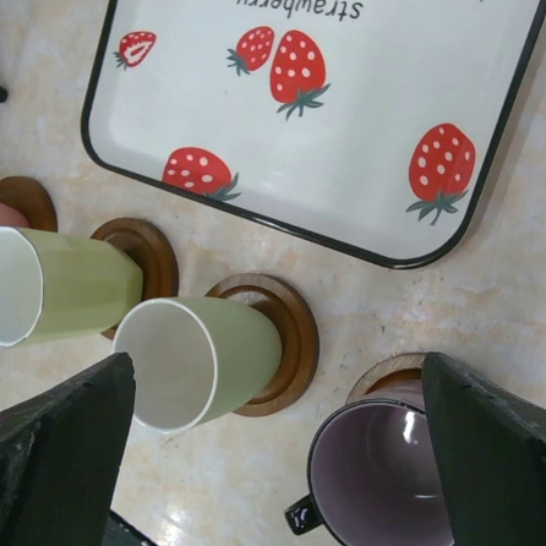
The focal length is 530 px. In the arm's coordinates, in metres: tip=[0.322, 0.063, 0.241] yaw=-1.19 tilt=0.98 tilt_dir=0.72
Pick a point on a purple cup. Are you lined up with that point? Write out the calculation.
Purple cup: at (376, 490)
Where the gripper would land if lowered straight down: (432, 334)
Offset right in the image ~ -0.030 m
Offset up in the image ~ -0.099 m
Image right, in the arm's axes = (cos(yaw), sin(yaw)) = (cos(-1.19), sin(-1.19)) = (0.372, -0.928)
Image up, in the arm's axes = (-sin(yaw), cos(yaw)) = (0.928, 0.372)
Move = offset right * image right + offset up * image up = -0.030 * (0.372, -0.928) + (-0.099) * (0.928, 0.372) = (-0.103, -0.009) m
Goal = tip + move = (0.322, 0.063) + (-0.103, -0.009) = (0.219, 0.054) m
Length of the move = sqrt((-0.103)**2 + (-0.009)**2) = 0.103 m
Lined up (within 0.02 m)? 0.103 >= 0.02, so no
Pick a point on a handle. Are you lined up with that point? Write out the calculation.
Handle: at (304, 519)
Where the gripper would land if lowered straight down: (432, 334)
Offset right in the image ~ -0.059 m
Offset up in the image ~ -0.106 m
Image right, in the arm's axes = (cos(yaw), sin(yaw)) = (cos(-1.19), sin(-1.19)) = (0.372, -0.928)
Image up, in the arm's axes = (-sin(yaw), cos(yaw)) = (0.928, 0.372)
Move = offset right * image right + offset up * image up = -0.059 * (0.372, -0.928) + (-0.106) * (0.928, 0.372) = (-0.120, 0.015) m
Goal = tip + move = (0.322, 0.063) + (-0.120, 0.015) = (0.202, 0.078) m
Length of the move = sqrt((-0.120)**2 + 0.015**2) = 0.121 m
Lined up (within 0.02 m)? 0.121 >= 0.02, so no
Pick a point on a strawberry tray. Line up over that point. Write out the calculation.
Strawberry tray: at (307, 110)
Where the gripper would land if lowered straight down: (432, 334)
Offset right in the image ~ -0.089 m
Offset up in the image ~ 0.163 m
Image right, in the arm's axes = (cos(yaw), sin(yaw)) = (cos(-1.19), sin(-1.19)) = (0.372, -0.928)
Image up, in the arm's axes = (-sin(yaw), cos(yaw)) = (0.928, 0.372)
Move = offset right * image right + offset up * image up = -0.089 * (0.372, -0.928) + 0.163 * (0.928, 0.372) = (0.118, 0.143) m
Goal = tip + move = (0.322, 0.063) + (0.118, 0.143) = (0.440, 0.206) m
Length of the move = sqrt(0.118**2 + 0.143**2) = 0.185 m
Lined up before moving (within 0.02 m)? 0.185 >= 0.02, so no
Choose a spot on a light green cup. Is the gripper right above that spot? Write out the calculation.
Light green cup: at (55, 284)
Where the gripper would land if lowered straight down: (432, 334)
Offset right in the image ~ -0.231 m
Offset up in the image ~ 0.032 m
Image right, in the arm's axes = (cos(yaw), sin(yaw)) = (cos(-1.19), sin(-1.19)) = (0.372, -0.928)
Image up, in the arm's axes = (-sin(yaw), cos(yaw)) = (0.928, 0.372)
Move = offset right * image right + offset up * image up = -0.231 * (0.372, -0.928) + 0.032 * (0.928, 0.372) = (-0.056, 0.226) m
Goal = tip + move = (0.322, 0.063) + (-0.056, 0.226) = (0.266, 0.289) m
Length of the move = sqrt((-0.056)**2 + 0.226**2) = 0.233 m
Lined up (within 0.02 m)? 0.233 >= 0.02, so no
